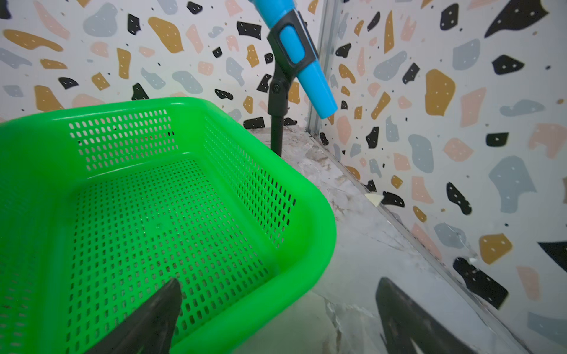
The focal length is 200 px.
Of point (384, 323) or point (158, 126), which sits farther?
point (158, 126)

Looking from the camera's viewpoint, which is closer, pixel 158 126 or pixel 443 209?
pixel 443 209

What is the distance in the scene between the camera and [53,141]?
10.54 inches

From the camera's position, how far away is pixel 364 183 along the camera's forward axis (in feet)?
1.420

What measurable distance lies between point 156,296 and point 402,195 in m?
0.381

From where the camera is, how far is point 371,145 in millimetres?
404

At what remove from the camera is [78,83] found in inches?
14.66

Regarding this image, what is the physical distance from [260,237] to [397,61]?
0.347 meters

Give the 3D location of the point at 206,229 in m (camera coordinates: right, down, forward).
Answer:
(-0.094, 0.065, 0.255)

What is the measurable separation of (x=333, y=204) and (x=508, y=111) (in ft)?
0.734

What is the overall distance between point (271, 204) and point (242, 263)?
0.229 feet

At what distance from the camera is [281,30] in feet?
0.617

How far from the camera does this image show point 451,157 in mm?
277

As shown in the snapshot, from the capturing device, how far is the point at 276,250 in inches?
8.91

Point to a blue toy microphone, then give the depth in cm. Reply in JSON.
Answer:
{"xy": [303, 61], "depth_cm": 19.4}

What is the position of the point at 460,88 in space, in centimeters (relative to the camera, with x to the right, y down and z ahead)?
(23.8, -10.7, 26.1)

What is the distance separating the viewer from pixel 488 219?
24.6 centimetres

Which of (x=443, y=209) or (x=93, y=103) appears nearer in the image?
(x=443, y=209)

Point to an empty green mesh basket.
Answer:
(306, 221)
